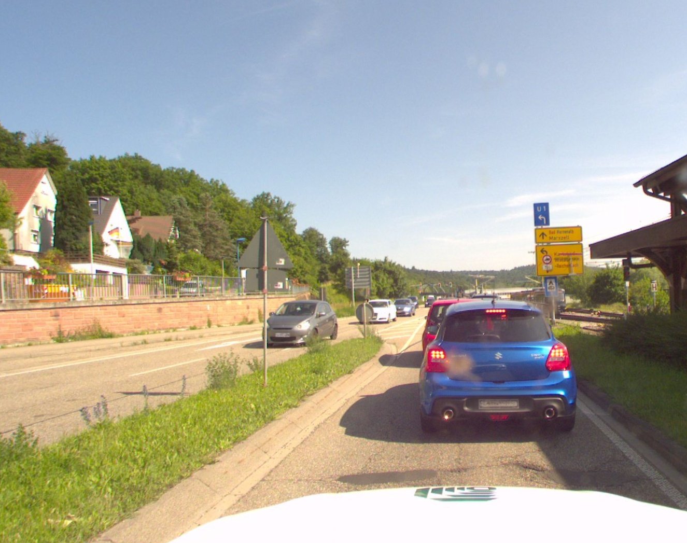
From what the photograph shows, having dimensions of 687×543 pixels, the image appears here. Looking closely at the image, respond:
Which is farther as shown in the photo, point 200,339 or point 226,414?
point 200,339

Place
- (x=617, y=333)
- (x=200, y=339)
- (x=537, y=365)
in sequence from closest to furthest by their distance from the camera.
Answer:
(x=537, y=365)
(x=617, y=333)
(x=200, y=339)

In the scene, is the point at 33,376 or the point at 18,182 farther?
the point at 18,182

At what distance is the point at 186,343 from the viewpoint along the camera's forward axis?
1954 centimetres

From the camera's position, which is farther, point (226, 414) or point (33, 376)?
point (33, 376)

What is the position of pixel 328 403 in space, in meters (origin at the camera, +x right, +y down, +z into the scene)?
(-0.15, 1.88, 7.36)

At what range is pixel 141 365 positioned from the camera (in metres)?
13.2

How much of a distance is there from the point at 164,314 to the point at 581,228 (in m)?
18.3

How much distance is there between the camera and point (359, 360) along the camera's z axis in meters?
10.8

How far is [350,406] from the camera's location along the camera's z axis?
23.4 feet

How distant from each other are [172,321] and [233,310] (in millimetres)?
5228

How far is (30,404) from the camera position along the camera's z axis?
28.9ft

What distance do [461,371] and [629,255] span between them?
10.8 meters

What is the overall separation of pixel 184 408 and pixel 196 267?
66781mm

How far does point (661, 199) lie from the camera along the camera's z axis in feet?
37.8

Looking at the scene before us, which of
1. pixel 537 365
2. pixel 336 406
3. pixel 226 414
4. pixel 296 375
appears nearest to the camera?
pixel 537 365

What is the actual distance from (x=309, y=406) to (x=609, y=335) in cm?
732

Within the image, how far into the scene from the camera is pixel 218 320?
28.0 m

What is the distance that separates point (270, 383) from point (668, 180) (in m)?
10.6

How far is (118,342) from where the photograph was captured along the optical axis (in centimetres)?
1897

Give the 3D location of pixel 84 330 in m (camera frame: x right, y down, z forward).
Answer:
(-9.01, 2.18, 20.55)

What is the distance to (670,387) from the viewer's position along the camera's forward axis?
6.17m

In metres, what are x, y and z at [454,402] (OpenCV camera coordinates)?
(1.19, 1.36, 5.11)
